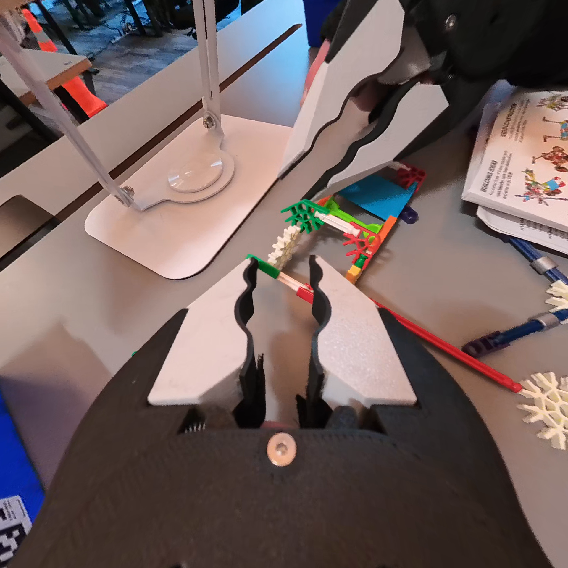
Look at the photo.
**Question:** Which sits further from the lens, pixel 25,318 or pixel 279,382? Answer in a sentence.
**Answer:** From the camera's viewpoint, the farther of pixel 279,382 and pixel 25,318 is pixel 25,318.

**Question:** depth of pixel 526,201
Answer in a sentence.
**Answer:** The range from the camera to pixel 526,201 is 6.3 inches.

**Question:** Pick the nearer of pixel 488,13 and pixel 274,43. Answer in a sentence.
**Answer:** Of pixel 488,13 and pixel 274,43, the camera is closer to pixel 488,13.

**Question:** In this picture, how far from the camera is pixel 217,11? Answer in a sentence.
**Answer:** The camera is separated from pixel 217,11 by 76.3 inches.

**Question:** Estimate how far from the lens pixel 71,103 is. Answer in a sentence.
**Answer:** Along the camera's viewing axis, pixel 71,103 is 53.6 inches out.

